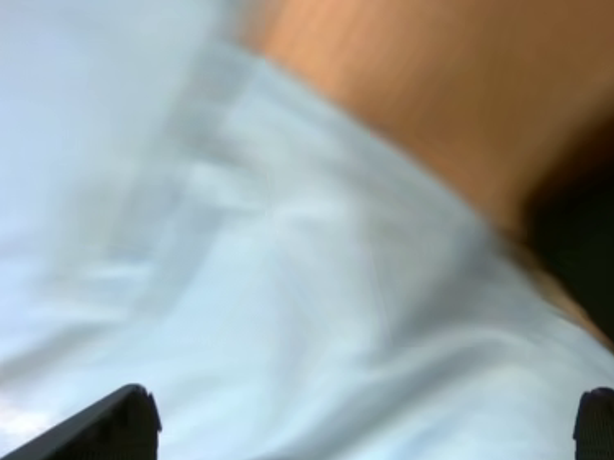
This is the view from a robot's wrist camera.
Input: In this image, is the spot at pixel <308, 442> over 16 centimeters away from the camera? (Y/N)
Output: Y
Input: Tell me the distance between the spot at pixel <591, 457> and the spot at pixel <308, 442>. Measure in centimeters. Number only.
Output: 21.2
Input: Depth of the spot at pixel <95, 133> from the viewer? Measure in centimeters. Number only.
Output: 24.0
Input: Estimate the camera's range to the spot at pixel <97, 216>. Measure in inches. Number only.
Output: 10.1
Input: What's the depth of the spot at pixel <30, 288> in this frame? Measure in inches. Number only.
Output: 11.0
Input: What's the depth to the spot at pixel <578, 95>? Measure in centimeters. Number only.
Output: 19.1
